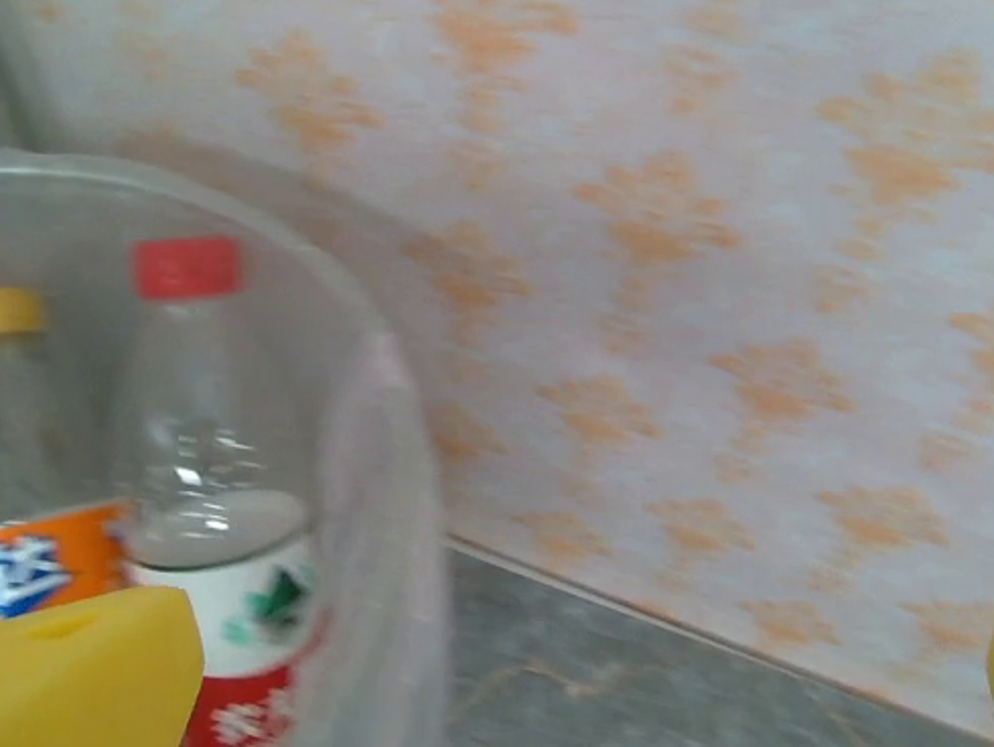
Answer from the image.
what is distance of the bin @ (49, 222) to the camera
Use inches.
Around 11.0 in.
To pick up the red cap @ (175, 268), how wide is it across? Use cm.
It measures about 2.0 cm.
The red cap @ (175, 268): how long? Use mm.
33 mm end to end.
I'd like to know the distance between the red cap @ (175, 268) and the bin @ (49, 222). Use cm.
Around 5.9 cm.
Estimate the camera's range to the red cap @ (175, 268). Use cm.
Around 26.4 cm.
